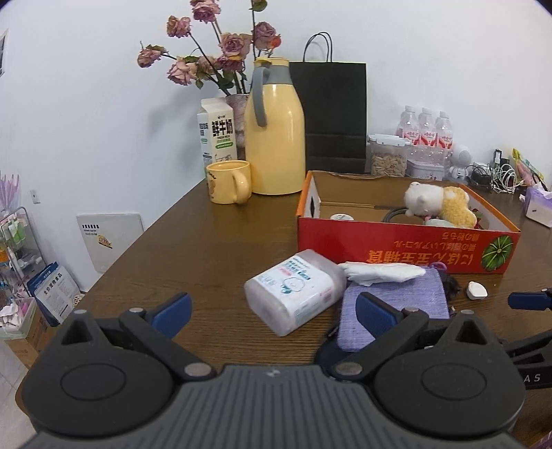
Say the depth of the food jar at (388, 155). I need it in cm.
62.9 centimetres
Give the 3D distance separating the yellow thermos at (274, 138) and the milk carton at (217, 133). I need it in cm.
17.2 centimetres
Can you tell how far the yellow mug at (228, 181) is from the camera, in cm?
52.2 centimetres
How distant is the red cardboard box at (407, 249) from the yellow mug at (228, 181), in cm?
37.1 centimetres
quick check: the yellow thermos at (274, 138) or point (348, 401) closer to cam?
point (348, 401)
From this vantage point, how far off is the red cardboard box at (407, 249), in cm?
28.5 centimetres
What depth would a depth sensor at the camera report for the milk carton at (217, 133), in cm?
60.9 centimetres
